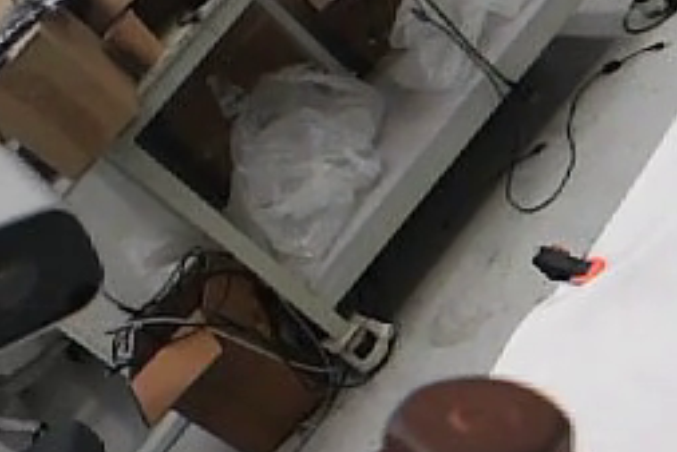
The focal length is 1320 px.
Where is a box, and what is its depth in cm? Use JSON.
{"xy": [57, 100], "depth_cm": 218.5}
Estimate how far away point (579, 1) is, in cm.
263.2
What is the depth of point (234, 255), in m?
2.451
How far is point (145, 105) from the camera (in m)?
2.277
